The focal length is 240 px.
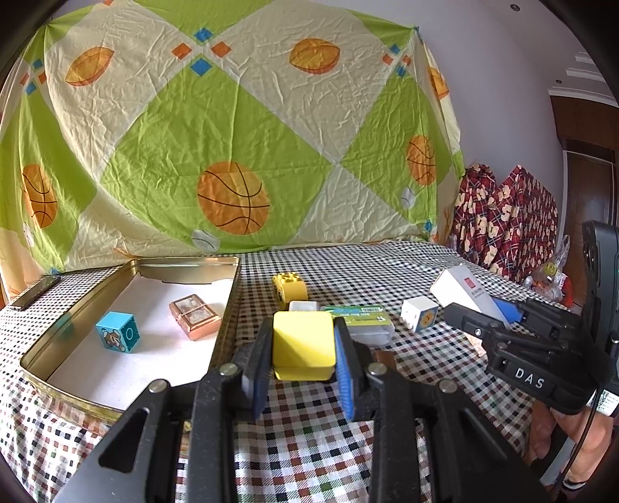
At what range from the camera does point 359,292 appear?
1.205ft

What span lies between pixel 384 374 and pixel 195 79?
1.857 feet

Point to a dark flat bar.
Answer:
[35, 291]

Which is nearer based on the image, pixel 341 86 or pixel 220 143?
pixel 220 143

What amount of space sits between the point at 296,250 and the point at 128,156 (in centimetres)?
44.5

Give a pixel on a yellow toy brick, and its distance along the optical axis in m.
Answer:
(289, 287), 0.301 m

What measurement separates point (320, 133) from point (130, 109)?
436 millimetres

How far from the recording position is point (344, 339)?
9.8cm

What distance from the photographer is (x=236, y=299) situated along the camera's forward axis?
0.272 metres

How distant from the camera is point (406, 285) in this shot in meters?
0.392

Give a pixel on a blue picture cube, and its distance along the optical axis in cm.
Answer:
(117, 331), 17.7 cm

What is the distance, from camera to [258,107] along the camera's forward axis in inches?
16.47

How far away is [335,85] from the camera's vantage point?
0.457m

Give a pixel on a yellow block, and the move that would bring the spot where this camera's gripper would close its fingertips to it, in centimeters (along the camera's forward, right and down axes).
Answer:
[303,342], offset (-2.6, 0.0, 0.1)

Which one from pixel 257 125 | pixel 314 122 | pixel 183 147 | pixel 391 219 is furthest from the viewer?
pixel 391 219

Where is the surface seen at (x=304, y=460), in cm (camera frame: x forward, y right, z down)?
(11.7, 0.1, 13.0)

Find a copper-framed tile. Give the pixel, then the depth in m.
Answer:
(195,317), 0.241 m

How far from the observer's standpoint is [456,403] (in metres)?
0.054

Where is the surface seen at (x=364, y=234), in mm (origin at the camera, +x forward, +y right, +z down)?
(615, 165, -80)

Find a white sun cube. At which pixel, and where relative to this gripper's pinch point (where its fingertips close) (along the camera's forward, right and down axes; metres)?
(419, 313), offset (0.121, 0.138, 0.024)

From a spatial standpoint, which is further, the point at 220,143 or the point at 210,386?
the point at 220,143

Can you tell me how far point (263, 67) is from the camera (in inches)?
15.20

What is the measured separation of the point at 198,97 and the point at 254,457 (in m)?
0.564
